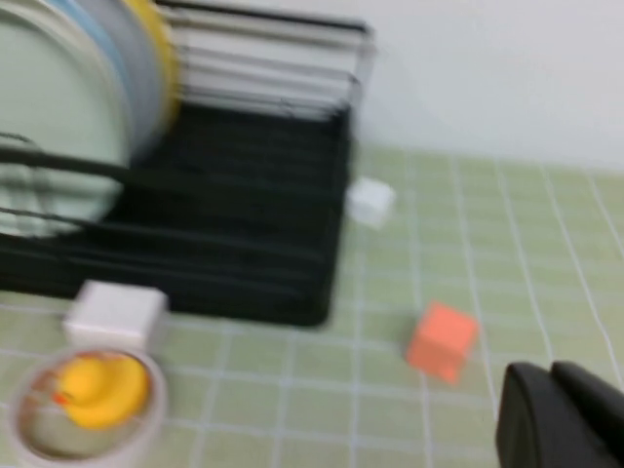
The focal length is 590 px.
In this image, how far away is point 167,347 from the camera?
0.443m

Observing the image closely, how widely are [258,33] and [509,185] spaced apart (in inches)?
12.47

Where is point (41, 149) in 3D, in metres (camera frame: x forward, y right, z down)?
(0.478, -0.215, -0.078)

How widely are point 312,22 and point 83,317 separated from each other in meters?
0.372

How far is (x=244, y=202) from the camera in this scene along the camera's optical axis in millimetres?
558

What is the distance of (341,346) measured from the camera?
46.0 centimetres

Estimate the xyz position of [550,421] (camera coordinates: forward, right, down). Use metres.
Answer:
(0.091, 0.037, 0.027)

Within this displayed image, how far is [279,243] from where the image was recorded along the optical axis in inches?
20.67

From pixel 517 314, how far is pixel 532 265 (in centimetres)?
7.0

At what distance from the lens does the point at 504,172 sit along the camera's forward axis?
66.6 cm

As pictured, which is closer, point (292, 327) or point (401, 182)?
point (292, 327)

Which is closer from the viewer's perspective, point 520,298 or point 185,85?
point 520,298

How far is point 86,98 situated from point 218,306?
188mm

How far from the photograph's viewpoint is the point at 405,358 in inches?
18.04

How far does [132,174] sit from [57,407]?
0.529 ft

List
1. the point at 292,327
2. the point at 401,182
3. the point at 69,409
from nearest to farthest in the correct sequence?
the point at 69,409, the point at 292,327, the point at 401,182

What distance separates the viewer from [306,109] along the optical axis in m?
0.687

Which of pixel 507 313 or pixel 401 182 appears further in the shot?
pixel 401 182

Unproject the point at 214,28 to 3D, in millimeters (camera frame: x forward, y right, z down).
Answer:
(639, -103, -234)

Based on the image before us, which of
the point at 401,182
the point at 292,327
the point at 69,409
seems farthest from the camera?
the point at 401,182

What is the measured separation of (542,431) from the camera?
89 mm

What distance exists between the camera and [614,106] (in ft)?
2.125

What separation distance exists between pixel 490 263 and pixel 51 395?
1.251ft
